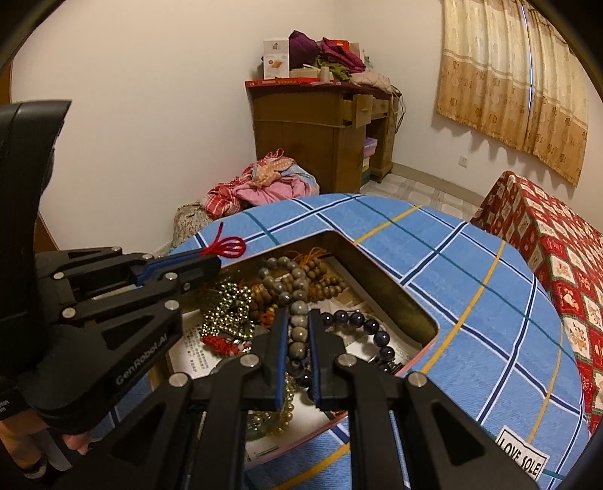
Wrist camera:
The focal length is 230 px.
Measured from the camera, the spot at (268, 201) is 109.2 centimeters away.
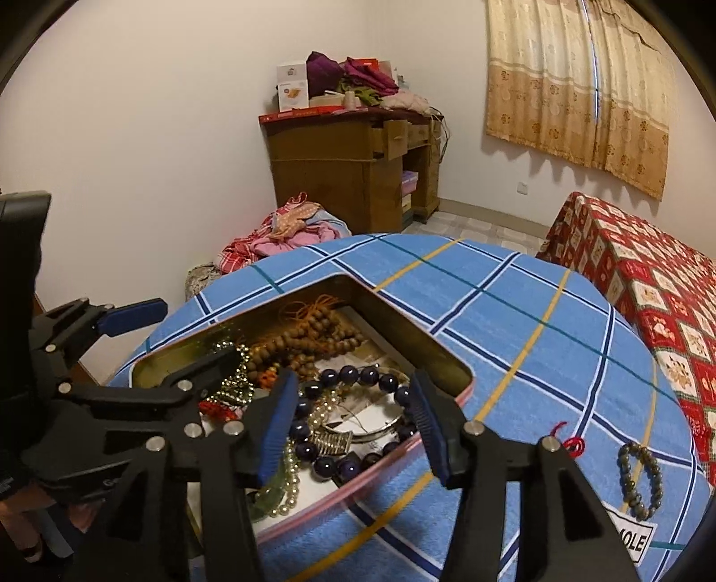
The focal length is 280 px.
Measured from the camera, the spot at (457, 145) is 168.1 centimeters away.
